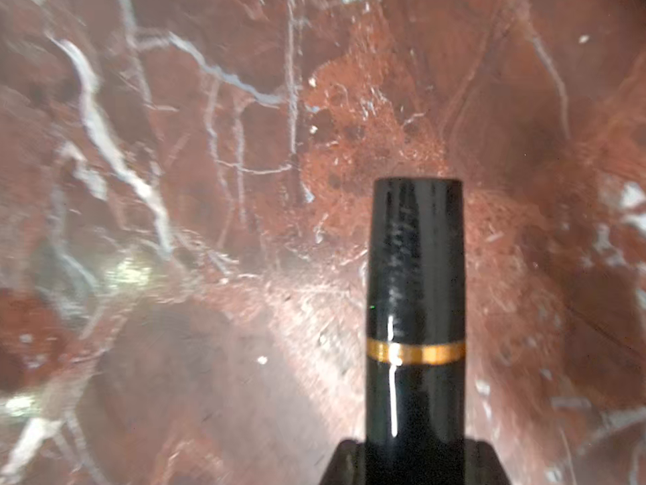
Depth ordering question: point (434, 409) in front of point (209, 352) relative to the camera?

yes

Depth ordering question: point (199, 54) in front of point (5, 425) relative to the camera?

yes

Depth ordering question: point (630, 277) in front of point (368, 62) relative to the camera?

yes

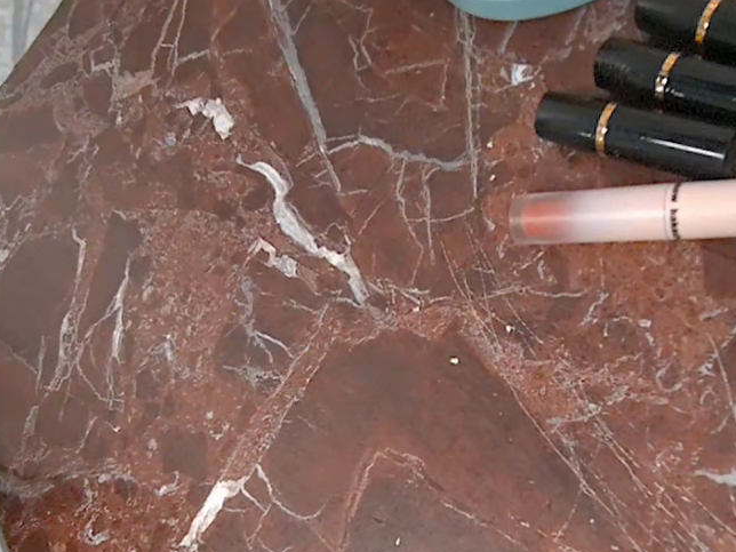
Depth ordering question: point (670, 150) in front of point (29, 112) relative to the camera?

yes

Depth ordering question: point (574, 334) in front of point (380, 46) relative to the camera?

yes

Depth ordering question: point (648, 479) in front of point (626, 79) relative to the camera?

yes

